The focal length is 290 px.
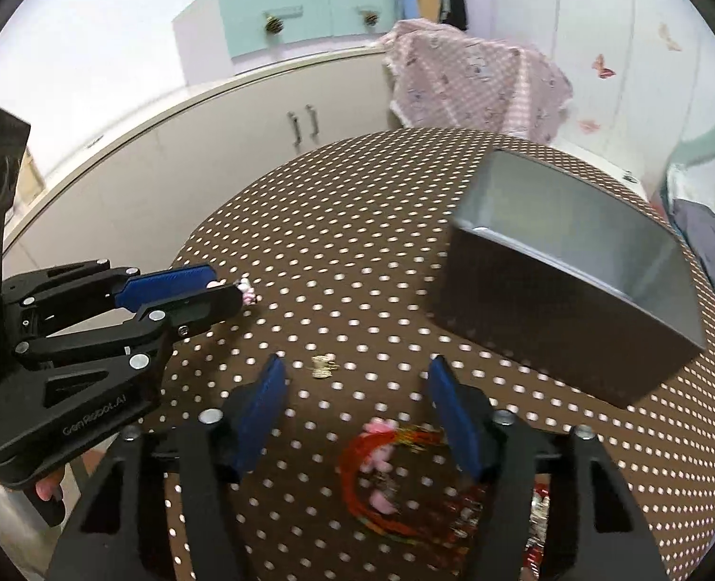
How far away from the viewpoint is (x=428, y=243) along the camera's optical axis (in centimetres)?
19.3

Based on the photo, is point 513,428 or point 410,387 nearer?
point 513,428

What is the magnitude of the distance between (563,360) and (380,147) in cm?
27.0

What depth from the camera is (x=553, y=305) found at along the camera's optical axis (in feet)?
0.32

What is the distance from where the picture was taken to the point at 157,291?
0.399ft

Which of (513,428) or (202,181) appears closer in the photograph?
(513,428)

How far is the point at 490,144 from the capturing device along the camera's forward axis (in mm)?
296

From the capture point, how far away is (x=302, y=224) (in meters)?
0.21

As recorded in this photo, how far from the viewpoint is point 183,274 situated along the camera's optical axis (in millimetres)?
132

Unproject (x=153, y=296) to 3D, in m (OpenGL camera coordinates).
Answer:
(-0.102, -0.003, -0.120)

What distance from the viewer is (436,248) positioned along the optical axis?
190 millimetres

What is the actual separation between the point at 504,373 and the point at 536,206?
0.275 ft

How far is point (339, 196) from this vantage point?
0.23 m

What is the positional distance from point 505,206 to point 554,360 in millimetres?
78

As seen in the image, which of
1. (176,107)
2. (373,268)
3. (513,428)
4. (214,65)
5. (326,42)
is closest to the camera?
(513,428)

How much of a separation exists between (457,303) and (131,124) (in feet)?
2.50

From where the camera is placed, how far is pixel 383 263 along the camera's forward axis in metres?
0.18

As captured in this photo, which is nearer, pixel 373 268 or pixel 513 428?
pixel 513 428

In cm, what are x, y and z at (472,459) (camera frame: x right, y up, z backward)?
(3.0, -4.5, -6.4)

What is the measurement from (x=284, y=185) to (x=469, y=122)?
843 mm

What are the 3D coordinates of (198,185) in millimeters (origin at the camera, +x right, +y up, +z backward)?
(-363, 238, -566)

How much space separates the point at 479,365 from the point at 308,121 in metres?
0.79

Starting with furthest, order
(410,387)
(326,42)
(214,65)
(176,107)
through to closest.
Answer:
(326,42) → (214,65) → (176,107) → (410,387)
